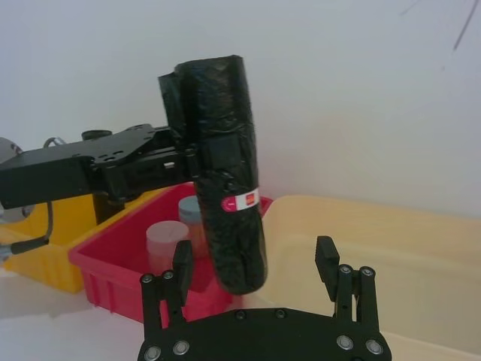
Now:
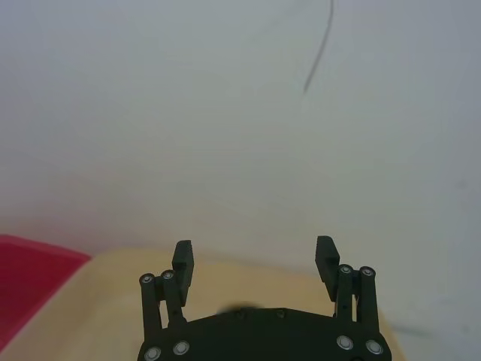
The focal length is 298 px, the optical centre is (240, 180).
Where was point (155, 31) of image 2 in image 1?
[323, 26]
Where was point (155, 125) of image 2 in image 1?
[320, 100]
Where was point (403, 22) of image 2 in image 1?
out of view
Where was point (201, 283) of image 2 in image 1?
[360, 226]
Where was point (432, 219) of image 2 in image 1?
out of view
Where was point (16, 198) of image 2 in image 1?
hidden
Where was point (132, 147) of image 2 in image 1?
[300, 120]
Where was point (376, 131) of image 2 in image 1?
out of view
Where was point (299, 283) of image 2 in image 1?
[452, 227]
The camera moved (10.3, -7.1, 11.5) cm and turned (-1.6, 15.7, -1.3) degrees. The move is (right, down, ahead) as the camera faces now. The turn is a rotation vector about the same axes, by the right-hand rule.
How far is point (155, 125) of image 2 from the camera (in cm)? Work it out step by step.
Same point in image 1: (320, 100)
Lens distortion: small
Without the rotation = (320, 100) rotated by (1.6, -15.7, 1.3) degrees = (239, 95)
Disparity in x = 239 - 155 = 84 px
Pixels from centre = 239 - 240 = -1 px
Depth = (focal length * move right - pixels from centre * move ahead) / disparity = (298 * 10.3 - (-1) * 11.5) / 84 = (3069.4 - (-11.5)) / 84 = 3080.9 / 84 = 36.7 cm
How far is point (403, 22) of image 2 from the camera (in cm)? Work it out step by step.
Same point in image 1: out of view, so can't triangulate
Depth by eye ≈ 31.7 cm
